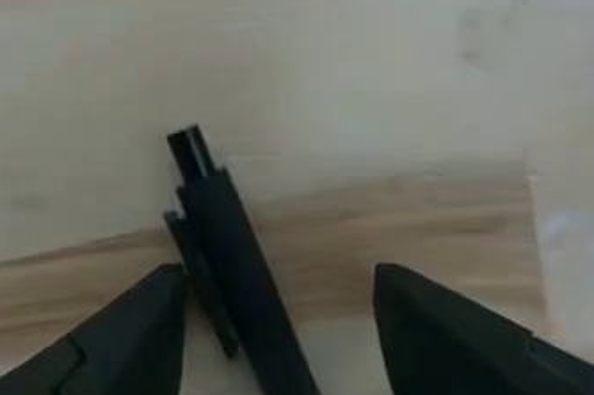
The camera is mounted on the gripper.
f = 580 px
Q: Operator question: how far should I jog the arm left/right and up/down to center on the black pen at <240, 290> in mm? No need to be exact. Tell me briefly.
A: Approximately 8 mm to the left and 2 mm down.
Q: Depth to the black pen at <240, 290>, please. (in mm) No need to be exact. Tell me briefly.
A: Roughly 112 mm from the viewpoint.
